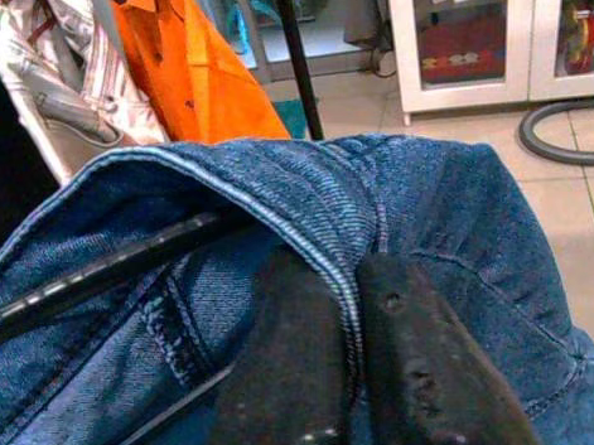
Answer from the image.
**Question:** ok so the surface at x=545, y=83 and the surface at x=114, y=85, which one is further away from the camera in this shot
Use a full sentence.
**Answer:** Given the surface at x=545, y=83 and the surface at x=114, y=85, the farther one from the lens is the surface at x=545, y=83.

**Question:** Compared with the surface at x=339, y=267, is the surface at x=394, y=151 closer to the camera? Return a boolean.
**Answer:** False

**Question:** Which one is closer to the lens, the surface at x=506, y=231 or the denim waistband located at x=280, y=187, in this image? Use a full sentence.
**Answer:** In the depth comparison of the surface at x=506, y=231 and the denim waistband located at x=280, y=187, the closer one is the denim waistband located at x=280, y=187.

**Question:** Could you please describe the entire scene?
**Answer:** A blue denim garment fills much of the foreground, and its stitched edge is held between two dark gripper fingers. An orange garment and a light striped garment are visible at the upper left. Behind them are a tiled floor, a white cabinet with glass-panelled doors, and a dark hose on the right.

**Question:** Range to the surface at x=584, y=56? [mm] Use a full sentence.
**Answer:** The camera is separated from the surface at x=584, y=56 by 1222 millimeters.

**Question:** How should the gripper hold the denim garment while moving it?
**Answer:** Firmly, by its stitched edge.

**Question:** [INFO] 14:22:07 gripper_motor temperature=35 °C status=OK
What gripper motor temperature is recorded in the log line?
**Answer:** 35 °C

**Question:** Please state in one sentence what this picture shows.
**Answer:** The picture shows a dark gripper holding the edge of a blue denim garment, with other clothing and a white cabinet in the background.

